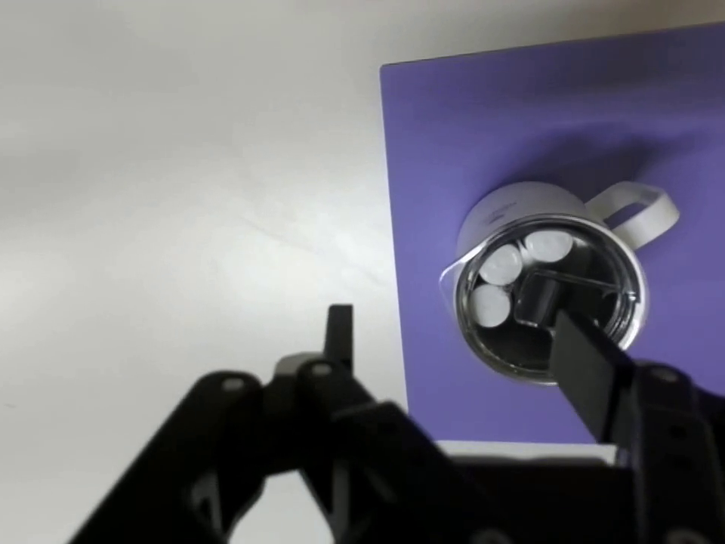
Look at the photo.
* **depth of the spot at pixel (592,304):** 26 centimetres
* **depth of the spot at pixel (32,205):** 41 centimetres
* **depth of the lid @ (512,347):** 28 centimetres
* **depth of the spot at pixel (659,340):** 36 centimetres
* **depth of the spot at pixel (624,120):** 32 centimetres
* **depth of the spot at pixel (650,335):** 36 centimetres
